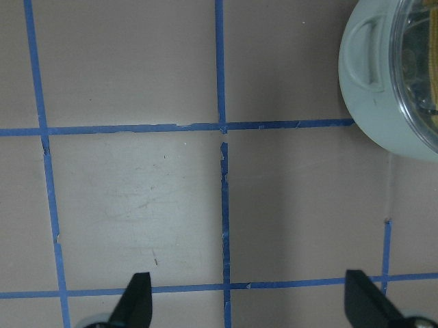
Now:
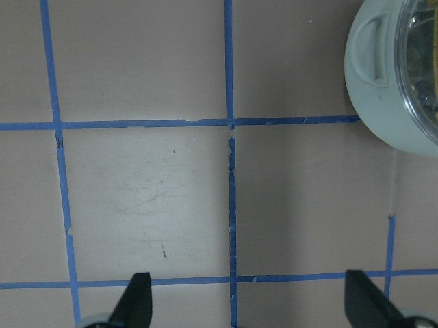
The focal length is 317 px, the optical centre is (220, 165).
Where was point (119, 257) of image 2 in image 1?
[109, 266]
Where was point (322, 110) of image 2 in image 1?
[316, 113]
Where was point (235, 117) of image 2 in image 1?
[227, 121]
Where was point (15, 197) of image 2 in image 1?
[1, 205]
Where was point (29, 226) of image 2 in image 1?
[16, 235]
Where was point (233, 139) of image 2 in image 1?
[225, 144]
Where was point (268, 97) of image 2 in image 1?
[261, 100]
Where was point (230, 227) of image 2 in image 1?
[223, 234]
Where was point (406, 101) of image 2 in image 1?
[401, 104]
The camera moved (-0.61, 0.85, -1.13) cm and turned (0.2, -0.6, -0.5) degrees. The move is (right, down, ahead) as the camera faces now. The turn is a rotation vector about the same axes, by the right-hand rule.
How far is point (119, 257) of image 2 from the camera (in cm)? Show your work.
Same point in image 1: (109, 266)
Lens distortion: small
Corrected for the turn = (109, 266) rotated by (-0.2, 0.6, 0.5) degrees = (112, 266)
Parallax in y = 266 - 257 = 9 px, too small to triangulate
Depth ≈ 47.5 cm
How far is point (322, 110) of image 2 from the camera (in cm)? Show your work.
Same point in image 1: (316, 113)
Lens distortion: small
Corrected for the turn = (316, 113) rotated by (-0.2, 0.6, 0.5) degrees = (320, 115)
Parallax in y = 115 - 110 = 5 px, too small to triangulate
Depth ≈ 44.5 cm
